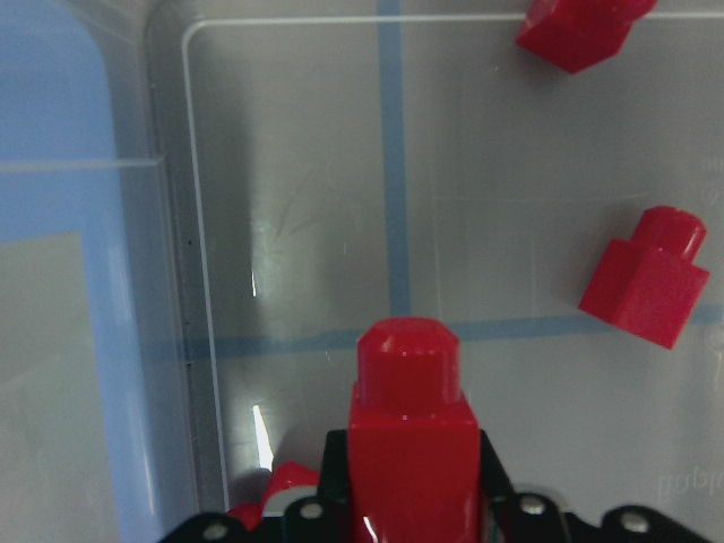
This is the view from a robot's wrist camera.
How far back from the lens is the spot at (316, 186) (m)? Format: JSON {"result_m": 0.235}
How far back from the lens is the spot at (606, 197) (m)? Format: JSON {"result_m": 0.245}
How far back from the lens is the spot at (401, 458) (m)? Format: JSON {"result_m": 0.126}
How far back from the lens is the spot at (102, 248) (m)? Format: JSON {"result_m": 0.187}
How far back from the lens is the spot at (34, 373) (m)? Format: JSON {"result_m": 0.137}
